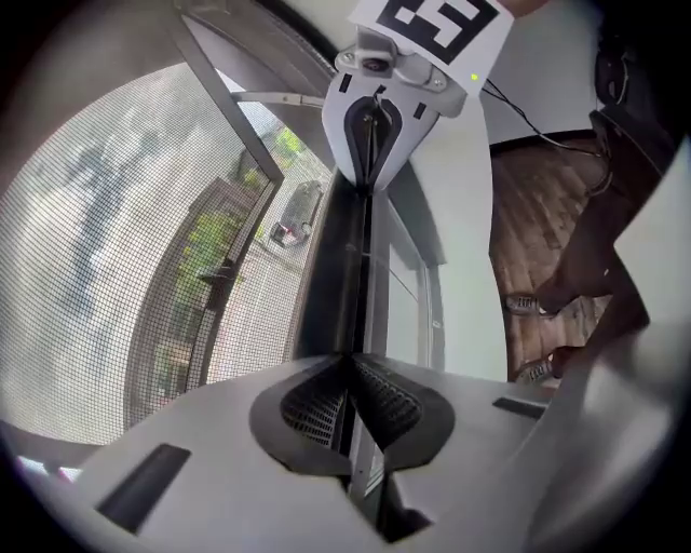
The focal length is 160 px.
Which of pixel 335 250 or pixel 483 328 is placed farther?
pixel 483 328

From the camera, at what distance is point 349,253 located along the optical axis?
5.27 inches

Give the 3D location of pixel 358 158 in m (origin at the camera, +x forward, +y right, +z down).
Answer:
(0.125, 0.013, -0.103)

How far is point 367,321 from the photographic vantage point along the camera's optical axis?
12.0 centimetres

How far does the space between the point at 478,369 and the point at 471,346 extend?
5.06 inches

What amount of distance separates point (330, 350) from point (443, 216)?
2.347ft

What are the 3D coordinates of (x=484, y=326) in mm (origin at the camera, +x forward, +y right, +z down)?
(680, 738, 270)

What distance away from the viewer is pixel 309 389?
6.7cm

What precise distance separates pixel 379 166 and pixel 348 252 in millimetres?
83

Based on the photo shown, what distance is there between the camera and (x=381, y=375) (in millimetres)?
73

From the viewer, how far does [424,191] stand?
522mm

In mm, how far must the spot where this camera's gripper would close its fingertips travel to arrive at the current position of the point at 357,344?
5

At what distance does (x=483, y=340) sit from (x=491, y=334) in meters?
0.057

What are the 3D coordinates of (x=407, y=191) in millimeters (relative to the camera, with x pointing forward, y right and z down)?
(548, 238, -314)

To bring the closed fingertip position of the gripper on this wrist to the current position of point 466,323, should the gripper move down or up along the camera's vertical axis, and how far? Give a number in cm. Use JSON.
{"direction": "down", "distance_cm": 20.8}

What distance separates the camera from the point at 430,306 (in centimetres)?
91.4

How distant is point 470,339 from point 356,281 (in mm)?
932

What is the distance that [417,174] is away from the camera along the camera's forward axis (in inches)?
18.58

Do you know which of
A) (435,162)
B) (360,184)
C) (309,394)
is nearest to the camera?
(309,394)

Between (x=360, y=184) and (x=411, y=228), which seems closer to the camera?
(x=360, y=184)

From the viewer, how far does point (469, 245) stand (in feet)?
2.299

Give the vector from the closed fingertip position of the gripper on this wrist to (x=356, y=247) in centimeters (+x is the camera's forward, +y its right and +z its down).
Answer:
(2.7, 0.3, -7.7)

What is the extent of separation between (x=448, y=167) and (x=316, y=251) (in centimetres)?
56.4

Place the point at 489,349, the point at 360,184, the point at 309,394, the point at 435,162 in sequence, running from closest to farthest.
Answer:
1. the point at 309,394
2. the point at 360,184
3. the point at 435,162
4. the point at 489,349

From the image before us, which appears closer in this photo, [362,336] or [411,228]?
[362,336]

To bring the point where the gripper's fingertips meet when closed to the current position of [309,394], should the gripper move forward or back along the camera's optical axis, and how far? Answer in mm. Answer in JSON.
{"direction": "back", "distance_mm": 44}

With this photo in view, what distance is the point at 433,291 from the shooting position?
92.7 centimetres
